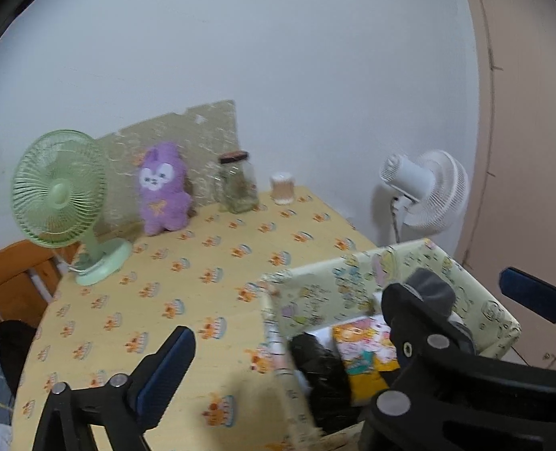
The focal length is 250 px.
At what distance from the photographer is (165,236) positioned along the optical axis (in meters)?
0.553

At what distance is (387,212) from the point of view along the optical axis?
90.3 centimetres

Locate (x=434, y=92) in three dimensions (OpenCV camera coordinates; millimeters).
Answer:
(585, -548, 720)

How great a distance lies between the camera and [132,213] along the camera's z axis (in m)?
0.632

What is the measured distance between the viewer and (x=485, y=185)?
0.846 metres

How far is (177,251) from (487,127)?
4.165 feet

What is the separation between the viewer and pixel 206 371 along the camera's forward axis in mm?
236

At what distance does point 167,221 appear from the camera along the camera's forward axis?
55.5 centimetres

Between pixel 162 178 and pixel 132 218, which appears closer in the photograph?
pixel 162 178

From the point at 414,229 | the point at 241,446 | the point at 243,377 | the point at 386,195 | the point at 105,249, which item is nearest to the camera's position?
the point at 241,446

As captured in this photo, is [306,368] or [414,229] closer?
[306,368]

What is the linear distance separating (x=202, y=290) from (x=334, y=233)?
264 millimetres

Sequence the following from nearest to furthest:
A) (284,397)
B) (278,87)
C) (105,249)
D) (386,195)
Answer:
(284,397)
(105,249)
(278,87)
(386,195)

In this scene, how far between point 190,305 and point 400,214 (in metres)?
0.660

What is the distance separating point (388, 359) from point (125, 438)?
0.184 m

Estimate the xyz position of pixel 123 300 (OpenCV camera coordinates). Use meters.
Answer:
(-0.278, 0.122, 0.361)

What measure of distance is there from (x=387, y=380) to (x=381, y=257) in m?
0.126

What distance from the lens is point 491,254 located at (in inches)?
34.38

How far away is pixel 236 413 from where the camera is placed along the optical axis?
189mm

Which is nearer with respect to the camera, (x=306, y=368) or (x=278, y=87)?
(x=306, y=368)

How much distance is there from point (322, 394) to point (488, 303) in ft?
0.561

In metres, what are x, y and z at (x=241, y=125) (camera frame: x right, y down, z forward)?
(-0.102, -0.274, 0.632)

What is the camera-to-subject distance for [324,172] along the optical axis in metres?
0.761
